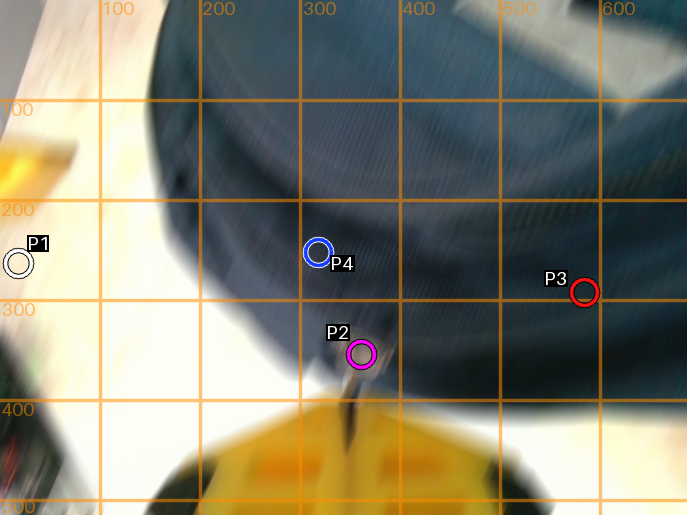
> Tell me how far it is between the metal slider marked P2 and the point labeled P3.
Close to 44 millimeters.
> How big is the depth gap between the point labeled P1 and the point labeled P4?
The point labeled P1 is 353 millimeters farther back.
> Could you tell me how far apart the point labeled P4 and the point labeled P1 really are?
roughly 491 millimeters
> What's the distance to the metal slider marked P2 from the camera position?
About 89 millimeters.
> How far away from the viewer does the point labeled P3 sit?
Approximately 77 millimeters.
